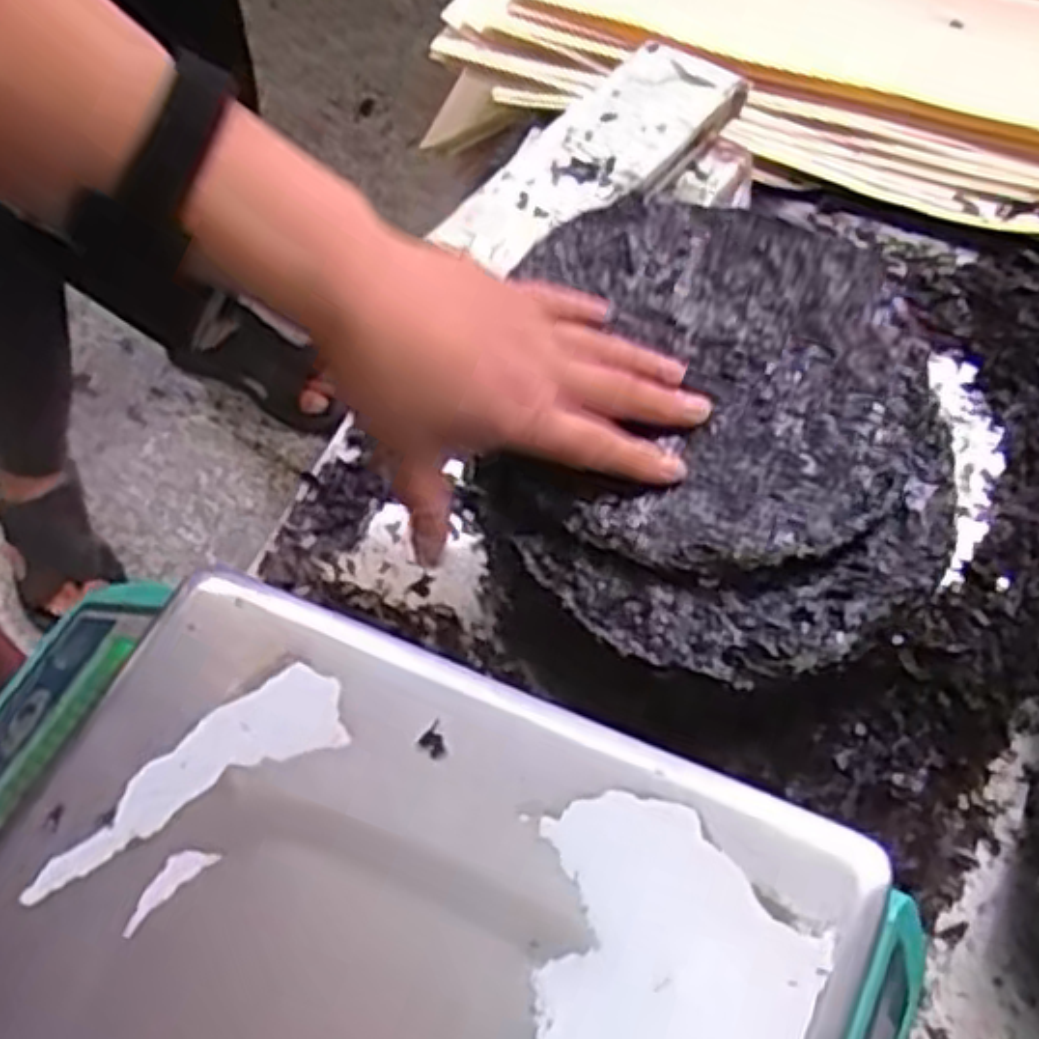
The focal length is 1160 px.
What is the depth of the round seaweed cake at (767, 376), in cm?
50.5
